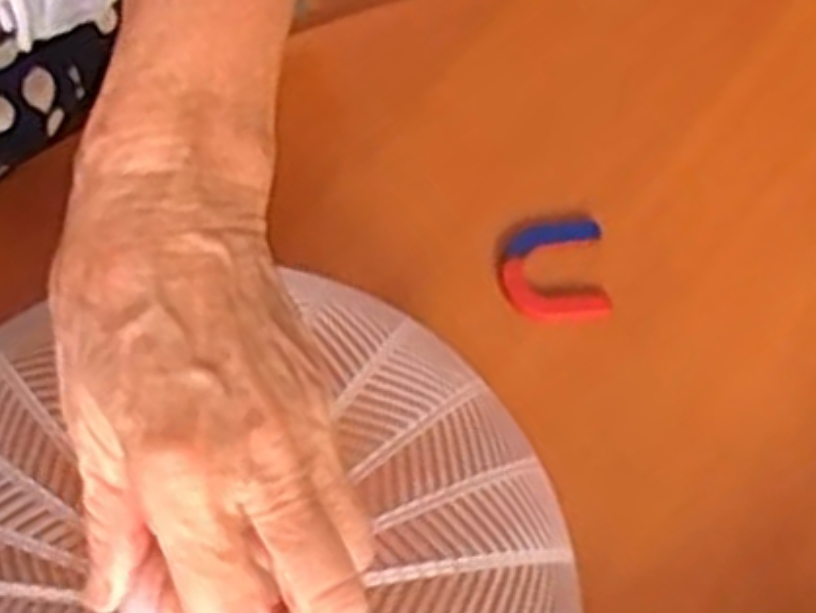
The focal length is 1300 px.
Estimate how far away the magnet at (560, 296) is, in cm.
48.7
